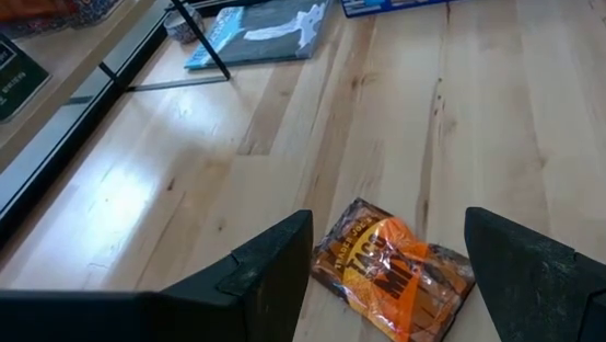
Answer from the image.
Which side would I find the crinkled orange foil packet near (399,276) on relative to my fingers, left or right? right
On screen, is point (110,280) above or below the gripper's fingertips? below
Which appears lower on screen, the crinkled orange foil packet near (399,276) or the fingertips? the crinkled orange foil packet near (399,276)
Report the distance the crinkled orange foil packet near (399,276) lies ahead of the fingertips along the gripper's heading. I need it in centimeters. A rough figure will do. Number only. 11
